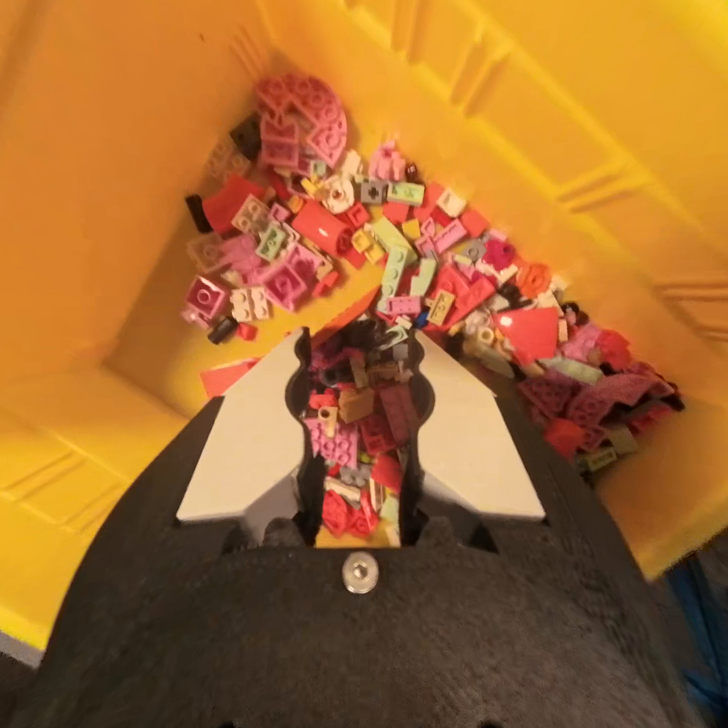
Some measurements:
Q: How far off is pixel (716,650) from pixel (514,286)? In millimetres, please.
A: About 1766 millimetres
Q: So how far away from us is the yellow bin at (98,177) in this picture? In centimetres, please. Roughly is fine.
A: About 11 centimetres
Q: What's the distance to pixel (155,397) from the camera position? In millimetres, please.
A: About 178 millimetres
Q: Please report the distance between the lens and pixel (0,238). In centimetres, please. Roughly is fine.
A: About 10 centimetres
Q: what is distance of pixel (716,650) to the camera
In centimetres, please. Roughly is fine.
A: About 104 centimetres
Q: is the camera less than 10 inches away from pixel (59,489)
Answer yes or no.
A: Yes
